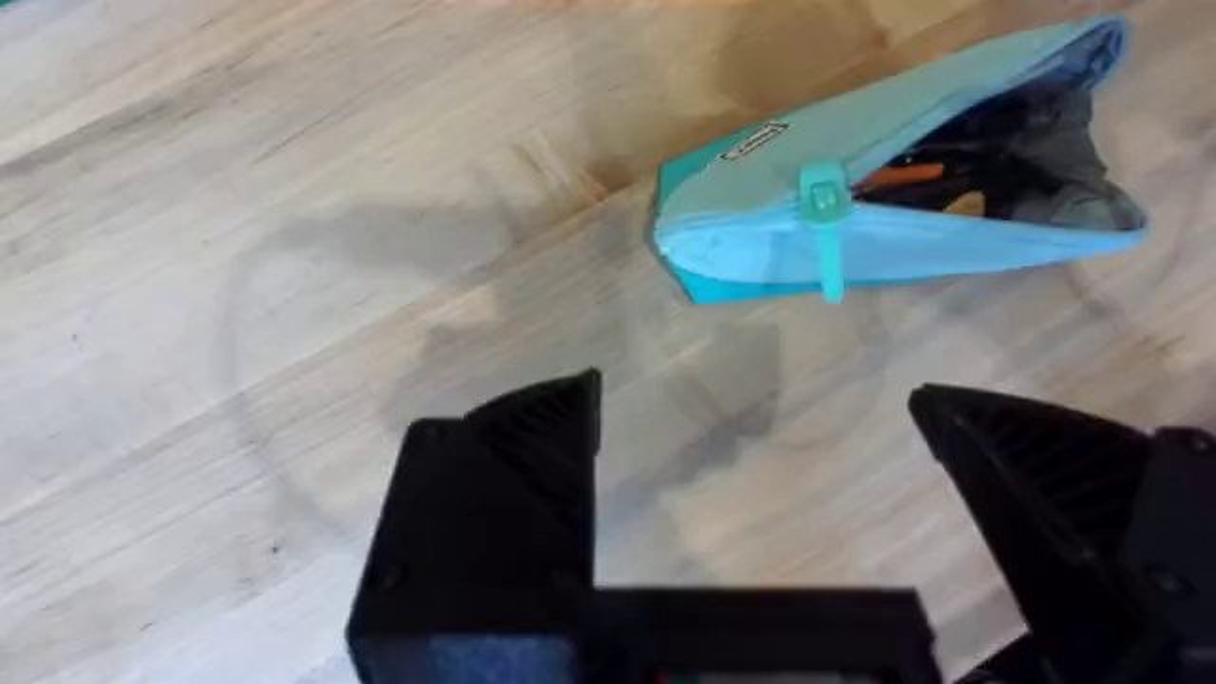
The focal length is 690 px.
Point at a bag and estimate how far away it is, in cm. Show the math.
Location: (922, 179)
Opposite edges: (655, 212), (1090, 138)
Apparent size = sqrt((1090 - 655)^2 + (212 - 138)^2) = 441 px
Actual size: about 23.0 cm
Depth = focal length * actual size / apparent size = 690 * 23.0 / 441 = 36.0 cm
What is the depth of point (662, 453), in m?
0.378
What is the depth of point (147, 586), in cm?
33.2
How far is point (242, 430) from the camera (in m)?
0.335
